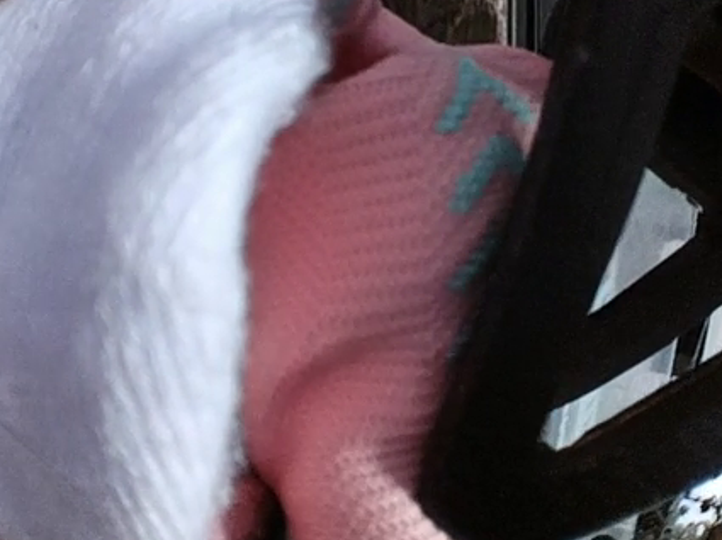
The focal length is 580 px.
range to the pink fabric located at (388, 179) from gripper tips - 6.5cm.
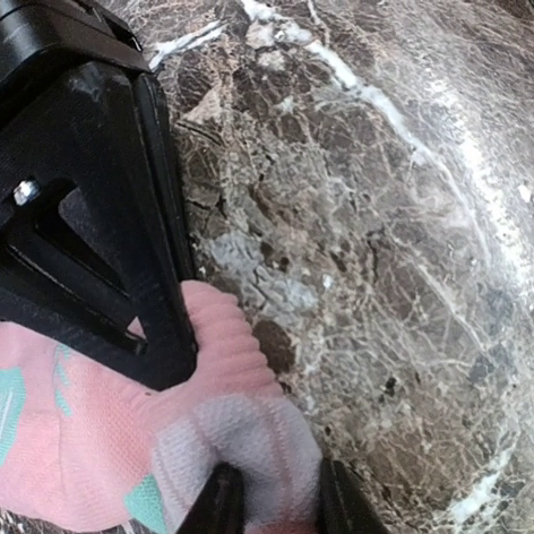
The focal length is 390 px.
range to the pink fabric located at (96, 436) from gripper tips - 5.8cm.
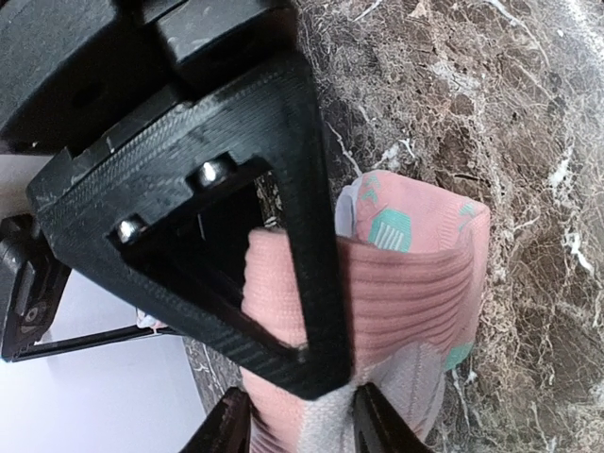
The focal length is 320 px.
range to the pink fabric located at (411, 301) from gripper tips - 4.6cm.
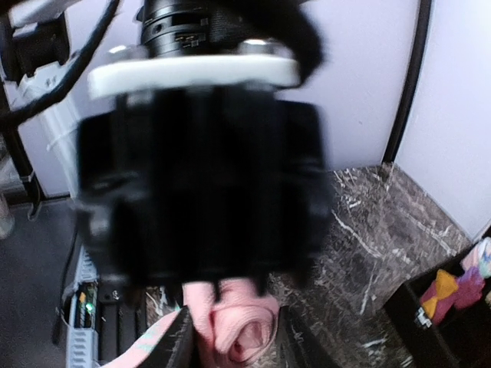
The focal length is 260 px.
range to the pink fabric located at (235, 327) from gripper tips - 1.5cm.
